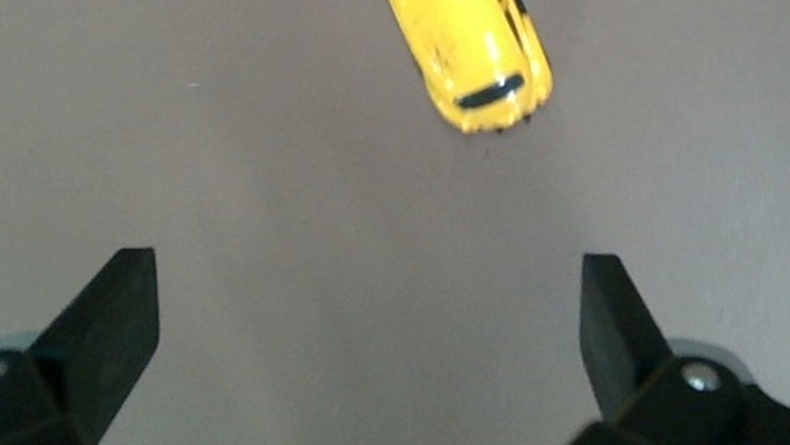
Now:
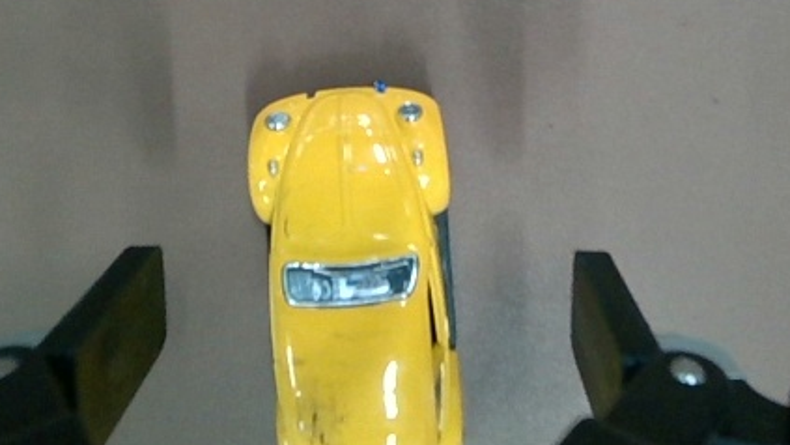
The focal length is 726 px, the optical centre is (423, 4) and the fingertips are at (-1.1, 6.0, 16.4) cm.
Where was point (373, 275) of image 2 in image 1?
out of view
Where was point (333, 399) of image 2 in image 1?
[444, 35]
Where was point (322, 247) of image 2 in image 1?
out of view
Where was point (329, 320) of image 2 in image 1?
out of view
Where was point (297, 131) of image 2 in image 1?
out of view
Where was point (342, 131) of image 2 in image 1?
out of view
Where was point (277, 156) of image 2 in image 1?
out of view
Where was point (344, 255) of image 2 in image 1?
out of view
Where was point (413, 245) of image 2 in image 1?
out of view
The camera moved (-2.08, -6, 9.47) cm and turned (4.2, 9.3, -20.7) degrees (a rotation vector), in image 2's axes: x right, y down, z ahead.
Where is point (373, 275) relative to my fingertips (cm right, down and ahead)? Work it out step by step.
Same point in image 1: out of view, so can't triangulate
Depth ≈ 15.7 cm
Right of the camera = (x - centre x) · depth / focal length = (373 - 423) · 15.7 / 726 = -1.1 cm
Down from the camera = (y - centre y) · depth / focal length = (275 - 4) · 15.7 / 726 = 5.9 cm
From the fingertips = (right, down, depth) - fingertips = (-1.1, 5.9, 15.7) - (-1.1, 6.0, 16.4) = (0.0, -0.1, -0.7) cm
Would the fingertips close on that exact spot? yes
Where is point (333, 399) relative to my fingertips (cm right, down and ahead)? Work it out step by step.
Same point in image 1: (444, 35)
Lens distortion: small
With the camera's turn undone = (444, 35) rotated by (-4.2, -9.3, 20.7) degrees = (306, 72)
Shift in y = 72 - 399 = -327 px
Pixels from centre = 72 - 4 = 68 px
Depth = (focal length · move down - pixels from centre · move ahead) / shift = (726 · (-6) - 68 · 9.47) / (-327) = (-4356 - 643.96) / (-327) = -4999.96 / (-327) = 15.3 cm
Right of the camera = (x - centre x) · depth / focal length = (333 - 423) · 15.3 / 726 = -1.9 cm
Down from the camera = (y - centre y) · depth / focal length = (399 - 4) · 15.3 / 726 = 8.3 cm
From the fingertips = (right, down, depth) - fingertips = (-1.9, 8.3, 15.3) - (-1.1, 6.0, 16.4) = (-0.8, 2.3, -1.1) cm
Would the fingertips close on that exact spot? no
